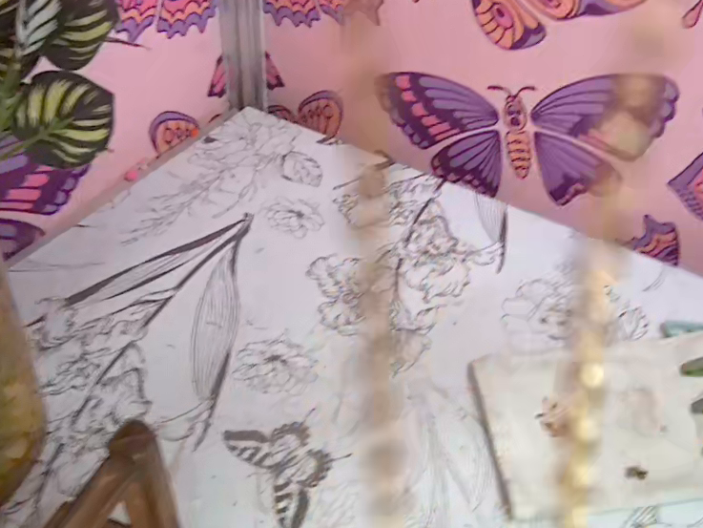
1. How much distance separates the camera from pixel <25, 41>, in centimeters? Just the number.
37.2
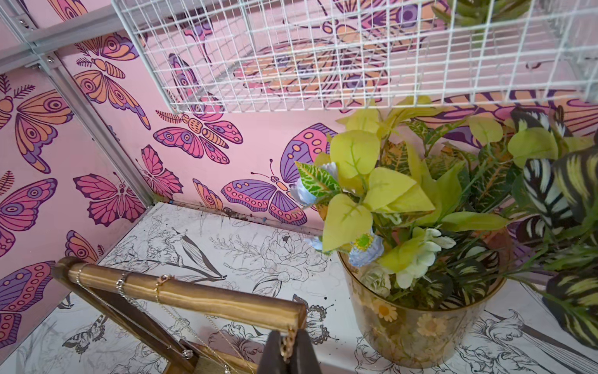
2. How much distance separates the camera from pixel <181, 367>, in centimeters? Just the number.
35.9
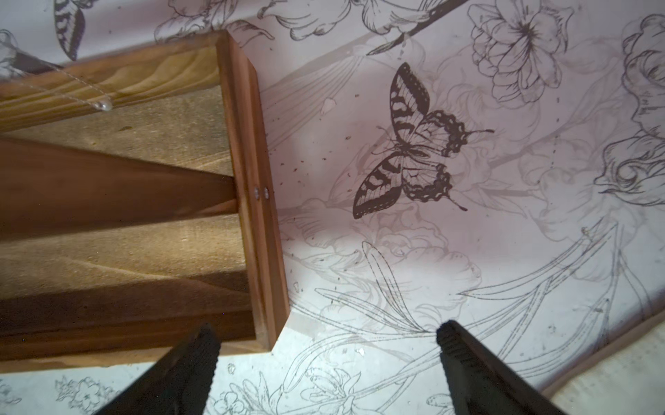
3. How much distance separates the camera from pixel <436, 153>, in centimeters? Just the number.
14.2
